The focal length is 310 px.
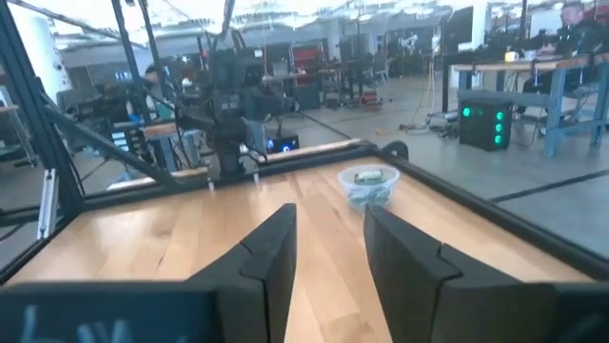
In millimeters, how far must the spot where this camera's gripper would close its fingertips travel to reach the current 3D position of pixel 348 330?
236

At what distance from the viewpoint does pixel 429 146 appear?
11.059ft

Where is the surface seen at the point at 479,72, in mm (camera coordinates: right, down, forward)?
(1828, -1005, 3214)

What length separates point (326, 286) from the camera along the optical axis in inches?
14.21

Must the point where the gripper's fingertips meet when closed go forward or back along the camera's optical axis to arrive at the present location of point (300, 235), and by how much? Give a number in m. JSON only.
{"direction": "forward", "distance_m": 0.367}

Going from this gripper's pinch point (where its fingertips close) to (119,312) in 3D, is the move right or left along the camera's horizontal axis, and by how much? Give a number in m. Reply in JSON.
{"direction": "left", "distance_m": 0.032}

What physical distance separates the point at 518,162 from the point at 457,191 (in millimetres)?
2703

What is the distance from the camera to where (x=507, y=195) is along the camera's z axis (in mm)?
2159

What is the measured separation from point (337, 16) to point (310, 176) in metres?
4.421

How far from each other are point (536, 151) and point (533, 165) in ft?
1.194

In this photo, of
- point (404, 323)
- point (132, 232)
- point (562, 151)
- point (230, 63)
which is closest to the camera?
point (404, 323)

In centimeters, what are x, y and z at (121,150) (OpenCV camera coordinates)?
(-43.7, -4.6, 73.5)

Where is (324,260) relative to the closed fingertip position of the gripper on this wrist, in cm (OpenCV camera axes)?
(1.7, 10.2, 30.1)

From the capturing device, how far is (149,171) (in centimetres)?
73.4

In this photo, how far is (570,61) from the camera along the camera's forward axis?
253.1 centimetres

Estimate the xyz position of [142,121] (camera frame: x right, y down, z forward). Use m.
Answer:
(-1.031, -0.303, 1.962)

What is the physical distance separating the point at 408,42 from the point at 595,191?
325.0cm

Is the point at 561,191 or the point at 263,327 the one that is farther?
the point at 561,191

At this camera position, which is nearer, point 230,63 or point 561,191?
point 230,63

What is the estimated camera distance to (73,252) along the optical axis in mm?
511

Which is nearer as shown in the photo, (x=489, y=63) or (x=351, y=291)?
(x=351, y=291)

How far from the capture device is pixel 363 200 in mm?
521

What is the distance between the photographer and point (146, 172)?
730 mm

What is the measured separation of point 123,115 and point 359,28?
3.647 metres

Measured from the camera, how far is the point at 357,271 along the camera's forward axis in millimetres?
381

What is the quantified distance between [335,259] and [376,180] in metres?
0.174

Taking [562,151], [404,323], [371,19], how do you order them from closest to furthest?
1. [404,323]
2. [562,151]
3. [371,19]
